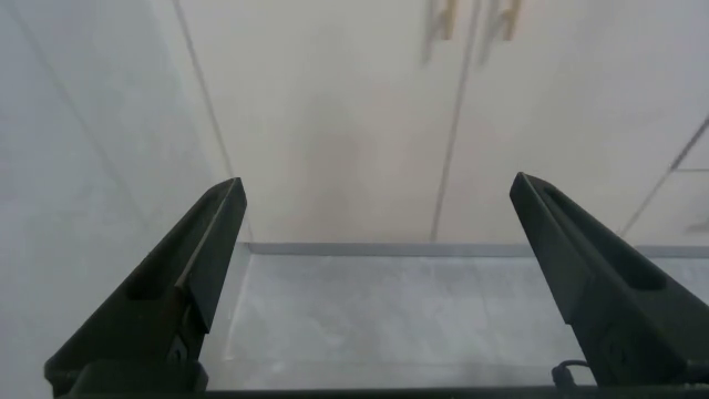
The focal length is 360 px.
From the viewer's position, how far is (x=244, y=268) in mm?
818

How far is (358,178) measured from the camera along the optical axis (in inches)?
26.11

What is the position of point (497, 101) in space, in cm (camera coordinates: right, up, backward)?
(22.6, 15.8, -55.5)

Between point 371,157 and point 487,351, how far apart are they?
45.3 cm

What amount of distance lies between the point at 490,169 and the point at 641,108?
240 mm

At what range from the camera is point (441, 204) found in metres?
0.706

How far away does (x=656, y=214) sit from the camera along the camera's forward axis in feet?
2.343

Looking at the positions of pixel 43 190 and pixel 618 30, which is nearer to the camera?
pixel 43 190

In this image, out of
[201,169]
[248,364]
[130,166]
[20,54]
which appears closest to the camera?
[20,54]

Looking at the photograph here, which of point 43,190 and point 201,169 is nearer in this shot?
point 43,190

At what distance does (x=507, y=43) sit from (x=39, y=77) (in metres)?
0.534

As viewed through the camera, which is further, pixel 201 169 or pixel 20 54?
pixel 201 169

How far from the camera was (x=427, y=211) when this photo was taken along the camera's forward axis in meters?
0.718

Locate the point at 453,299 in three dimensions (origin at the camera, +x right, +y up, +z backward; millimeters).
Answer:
(226, -211, -799)

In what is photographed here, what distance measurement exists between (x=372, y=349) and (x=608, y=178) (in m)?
0.549

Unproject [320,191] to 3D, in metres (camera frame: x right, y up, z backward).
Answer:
(-0.058, 0.024, -0.682)

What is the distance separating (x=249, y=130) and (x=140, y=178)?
0.194 meters

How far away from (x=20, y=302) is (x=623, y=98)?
2.532 feet

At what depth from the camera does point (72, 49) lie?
35.3 cm

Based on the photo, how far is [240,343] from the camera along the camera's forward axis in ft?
2.405

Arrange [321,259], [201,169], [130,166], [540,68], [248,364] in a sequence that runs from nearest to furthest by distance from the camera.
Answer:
[130,166] < [540,68] < [201,169] < [248,364] < [321,259]

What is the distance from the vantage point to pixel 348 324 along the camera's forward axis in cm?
76.2

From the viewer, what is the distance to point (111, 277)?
0.406 m
